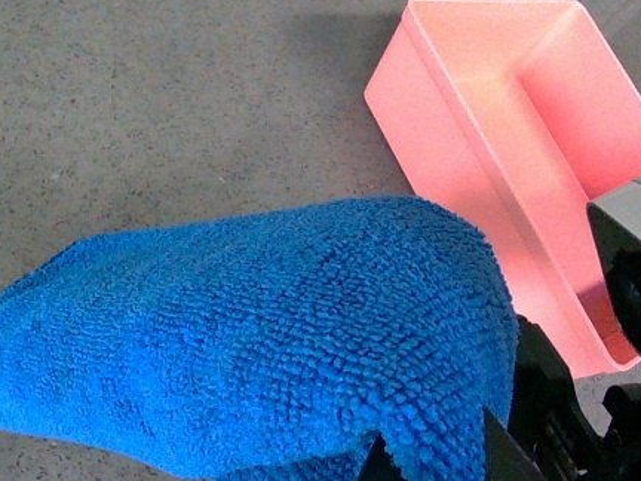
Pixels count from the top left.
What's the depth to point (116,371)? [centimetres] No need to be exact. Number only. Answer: 13
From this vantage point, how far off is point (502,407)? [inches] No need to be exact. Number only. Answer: 4
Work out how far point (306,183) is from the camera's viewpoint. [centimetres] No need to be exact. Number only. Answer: 48
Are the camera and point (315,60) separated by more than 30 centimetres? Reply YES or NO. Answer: YES
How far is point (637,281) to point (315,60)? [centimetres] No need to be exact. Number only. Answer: 46
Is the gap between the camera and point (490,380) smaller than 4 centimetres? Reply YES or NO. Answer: NO
